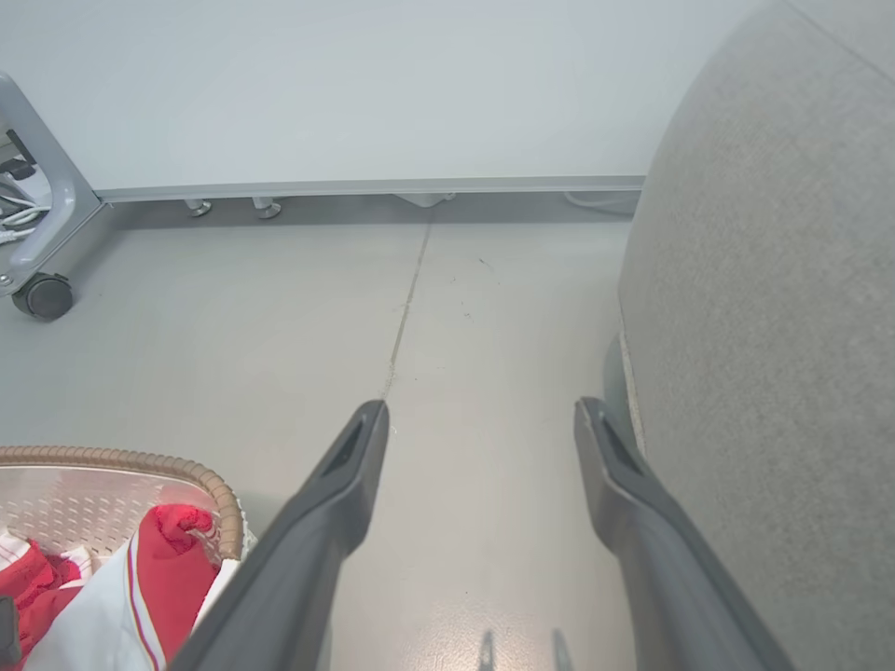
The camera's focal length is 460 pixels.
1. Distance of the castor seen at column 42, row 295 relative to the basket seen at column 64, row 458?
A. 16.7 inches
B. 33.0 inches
A
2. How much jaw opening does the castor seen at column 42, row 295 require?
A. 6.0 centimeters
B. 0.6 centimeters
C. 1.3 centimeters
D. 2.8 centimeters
A
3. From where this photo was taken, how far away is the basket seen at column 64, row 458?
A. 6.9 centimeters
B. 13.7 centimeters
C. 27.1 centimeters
C
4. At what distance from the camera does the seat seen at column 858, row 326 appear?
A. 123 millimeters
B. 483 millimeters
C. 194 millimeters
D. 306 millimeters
A
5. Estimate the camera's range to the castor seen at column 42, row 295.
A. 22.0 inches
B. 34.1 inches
A
